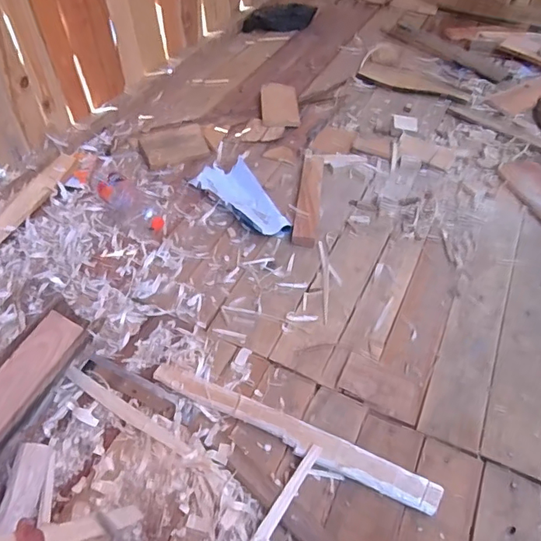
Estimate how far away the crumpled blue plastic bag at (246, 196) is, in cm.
108.7
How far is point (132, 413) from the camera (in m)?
0.75
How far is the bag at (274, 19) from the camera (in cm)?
172.4
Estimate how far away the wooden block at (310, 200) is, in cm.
109.0
